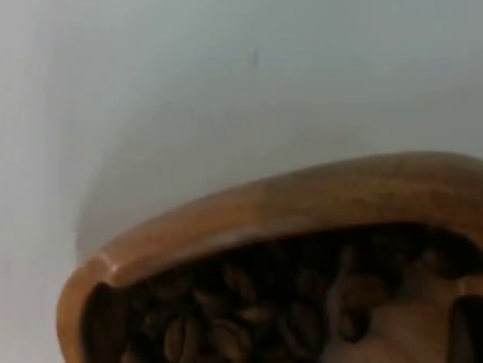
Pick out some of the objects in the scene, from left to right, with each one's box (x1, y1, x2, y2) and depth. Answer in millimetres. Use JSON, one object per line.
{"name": "brown coffee bean", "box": [129, 283, 153, 315], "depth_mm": 132}
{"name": "brown coffee bean", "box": [148, 269, 193, 300], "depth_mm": 130}
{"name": "brown coffee bean", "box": [193, 286, 233, 318], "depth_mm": 130}
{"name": "brown coffee bean", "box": [211, 319, 252, 361], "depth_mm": 132}
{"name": "brown coffee bean", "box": [222, 264, 257, 304], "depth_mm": 128}
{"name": "brown coffee bean", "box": [235, 303, 279, 325], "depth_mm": 130}
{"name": "brown coffee bean", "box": [278, 303, 325, 359], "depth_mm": 131}
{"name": "brown coffee bean", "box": [296, 269, 329, 303], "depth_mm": 129}
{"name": "brown coffee bean", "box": [337, 310, 370, 342], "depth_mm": 130}
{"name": "brown coffee bean", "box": [340, 243, 361, 274], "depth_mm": 126}
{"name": "brown coffee bean", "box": [341, 274, 391, 310], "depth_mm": 127}

